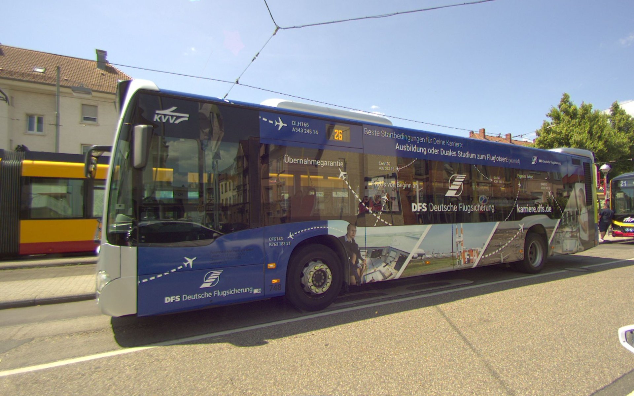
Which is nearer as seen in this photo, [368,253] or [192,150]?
[192,150]

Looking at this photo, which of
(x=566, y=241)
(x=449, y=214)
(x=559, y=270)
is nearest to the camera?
(x=449, y=214)

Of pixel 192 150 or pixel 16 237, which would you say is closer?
pixel 192 150

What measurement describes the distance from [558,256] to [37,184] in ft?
57.5

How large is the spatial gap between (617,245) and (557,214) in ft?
24.0

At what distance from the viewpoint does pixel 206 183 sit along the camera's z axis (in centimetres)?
448

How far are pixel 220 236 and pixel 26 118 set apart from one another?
28435mm

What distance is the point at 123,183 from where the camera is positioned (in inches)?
141

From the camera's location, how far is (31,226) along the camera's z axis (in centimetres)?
968

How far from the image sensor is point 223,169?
422cm

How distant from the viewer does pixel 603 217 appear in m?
15.0

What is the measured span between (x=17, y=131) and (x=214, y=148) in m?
27.5

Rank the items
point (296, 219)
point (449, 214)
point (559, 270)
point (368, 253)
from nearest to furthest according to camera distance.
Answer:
point (296, 219) → point (368, 253) → point (449, 214) → point (559, 270)

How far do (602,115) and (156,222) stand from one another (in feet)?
189

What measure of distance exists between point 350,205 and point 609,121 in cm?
5281

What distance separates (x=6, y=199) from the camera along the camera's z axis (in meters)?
9.49

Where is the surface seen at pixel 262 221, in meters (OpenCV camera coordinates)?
(-0.77, 0.27, 4.36)

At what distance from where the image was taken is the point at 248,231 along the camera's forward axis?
13.9 ft

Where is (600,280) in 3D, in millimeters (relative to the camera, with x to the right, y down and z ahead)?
(5628, 1531, 6506)

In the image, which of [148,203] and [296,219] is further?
[296,219]

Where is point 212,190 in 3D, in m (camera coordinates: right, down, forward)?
(-1.44, -0.13, 4.38)

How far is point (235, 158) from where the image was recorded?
437 centimetres

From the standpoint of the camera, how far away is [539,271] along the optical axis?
7.43m
